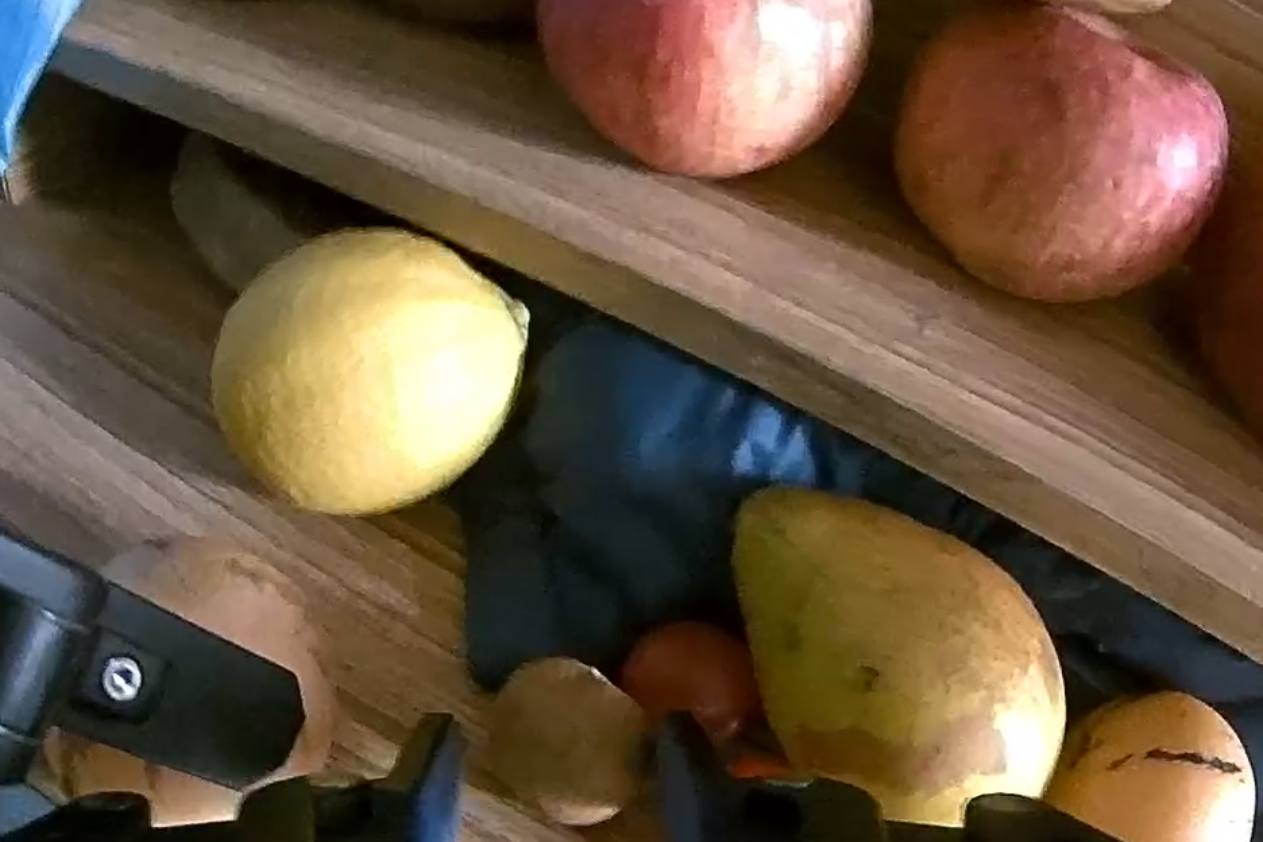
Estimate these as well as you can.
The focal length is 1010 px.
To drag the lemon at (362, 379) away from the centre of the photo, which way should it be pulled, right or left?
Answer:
left
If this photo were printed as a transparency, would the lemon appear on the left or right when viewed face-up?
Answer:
left
